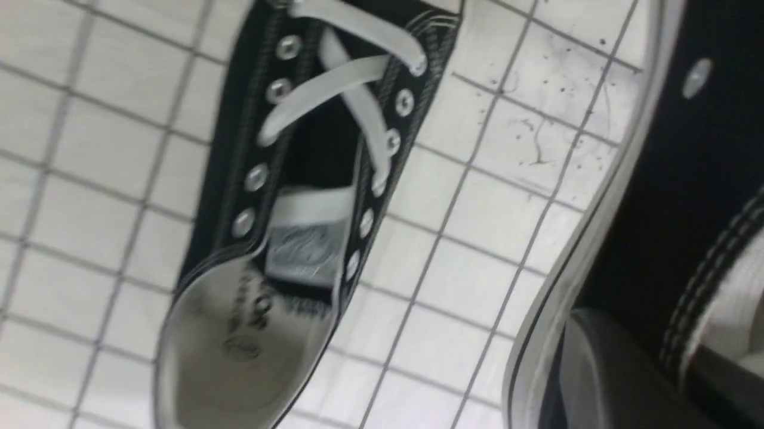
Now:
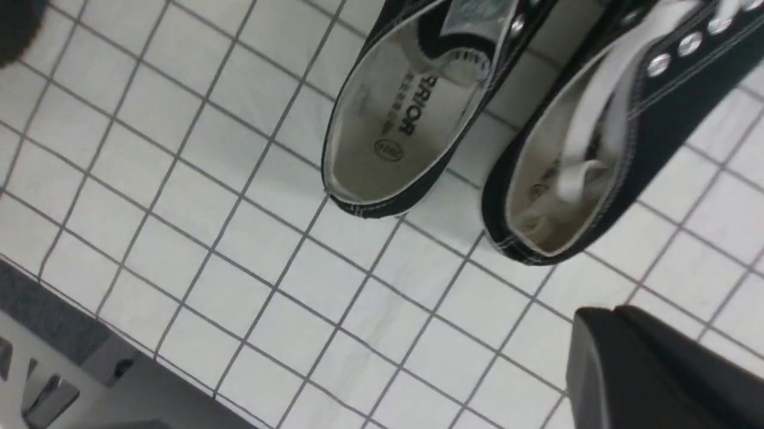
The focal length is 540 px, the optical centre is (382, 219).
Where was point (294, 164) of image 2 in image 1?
[133, 367]
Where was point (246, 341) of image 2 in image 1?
out of view
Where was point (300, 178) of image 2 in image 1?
[144, 383]
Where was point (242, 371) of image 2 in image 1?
out of view
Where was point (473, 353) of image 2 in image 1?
out of view
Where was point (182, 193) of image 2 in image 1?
[3, 423]
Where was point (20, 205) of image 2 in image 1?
out of view
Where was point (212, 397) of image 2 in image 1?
out of view
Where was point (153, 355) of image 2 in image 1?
out of view
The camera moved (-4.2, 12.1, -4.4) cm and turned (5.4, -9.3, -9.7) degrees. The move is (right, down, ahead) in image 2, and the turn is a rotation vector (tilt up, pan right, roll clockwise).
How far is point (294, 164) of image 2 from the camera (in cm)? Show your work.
In image 1: (133, 367)
Lens distortion: small
With the camera's turn undone = (133, 367) rotated by (-5.4, 9.3, 9.7) degrees = (203, 376)
Disparity in y = 376 - 164 = 212 px
Pixels from centre = 376 - 219 = 157 px
Depth = (focal length × move down - pixels from centre × move ahead) / disparity = (540 × 12.1 - 157 × (-4.4)) / 212 = (6534 - (-690.8)) / 212 = 7224.8 / 212 = 34.1 cm
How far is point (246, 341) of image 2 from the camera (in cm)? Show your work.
In image 1: out of view, so can't triangulate
Estimated depth ≈ 34.8 cm
